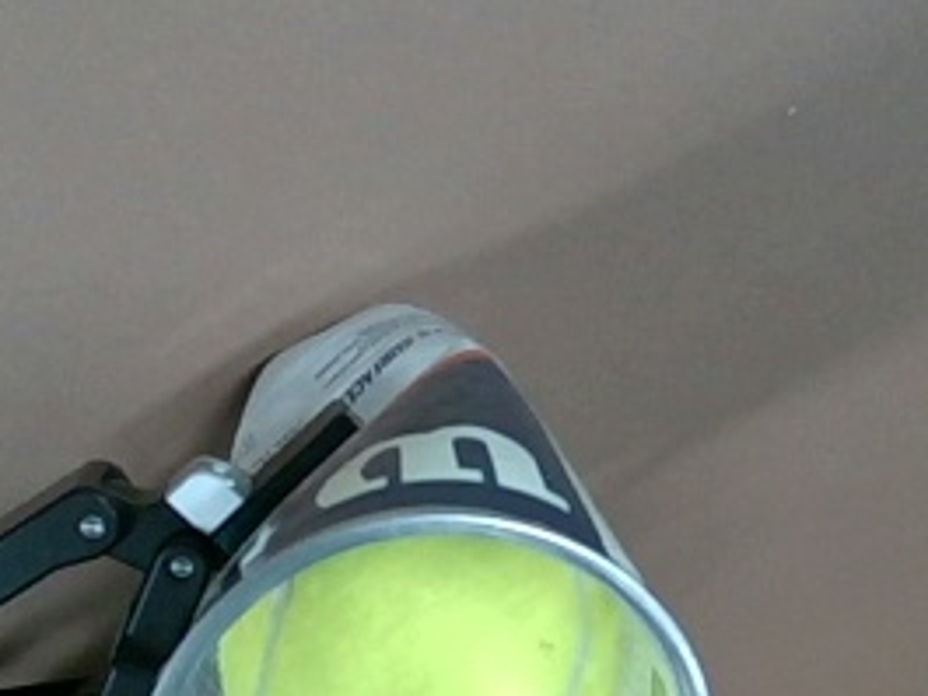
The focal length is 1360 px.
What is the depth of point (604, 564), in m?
0.204
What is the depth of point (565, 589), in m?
0.220
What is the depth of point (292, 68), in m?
0.335
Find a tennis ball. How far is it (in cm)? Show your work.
Location: (418, 687)
Endpoints: (222, 687), (614, 687)
Size in the image = 614 - 222 = 392 px
True size ≈ 6.6 cm
Depth = focal length × true size / size in the image = 1360 × 6.6 / 392 = 22.9 cm
